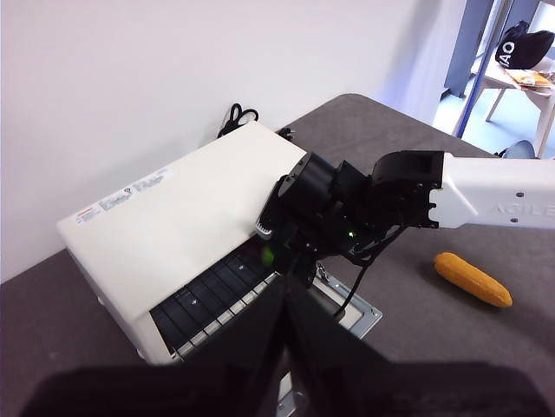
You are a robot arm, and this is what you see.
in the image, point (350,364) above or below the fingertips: Below.
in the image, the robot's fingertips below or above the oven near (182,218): Below.
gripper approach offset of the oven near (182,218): 40.0 cm.
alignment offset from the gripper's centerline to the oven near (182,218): Left: 14.2 cm and down: 13.2 cm.
